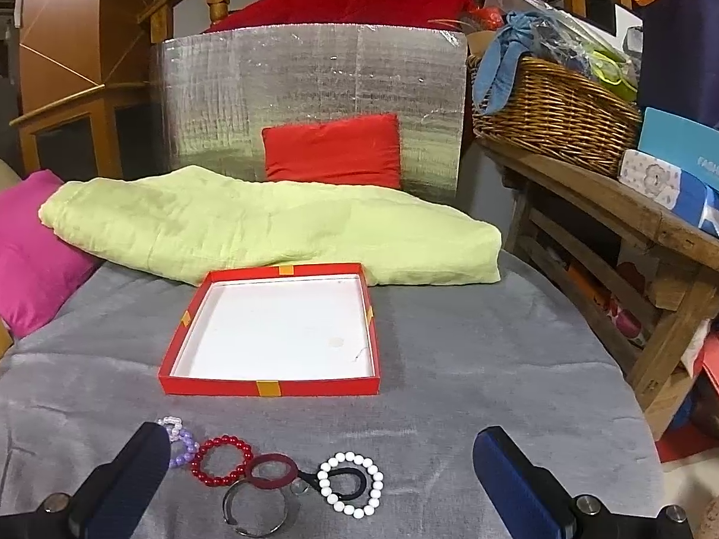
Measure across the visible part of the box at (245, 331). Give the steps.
Real span: about 28.1 cm
Edges: (174, 333), (374, 328)
Span in the image = sqrt((374 - 174)^2 + (333 - 328)^2) = 200 px
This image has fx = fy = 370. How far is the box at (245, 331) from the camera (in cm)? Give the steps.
Distance = focal length * real span / span in the image = 370 * 28.1 / 200 = 52.0 cm
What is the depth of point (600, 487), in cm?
28.3
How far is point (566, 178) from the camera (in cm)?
52.8
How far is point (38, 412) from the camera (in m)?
0.375
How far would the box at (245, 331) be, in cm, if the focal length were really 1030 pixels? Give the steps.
Distance = focal length * real span / span in the image = 1030 * 28.1 / 200 = 144.7 cm
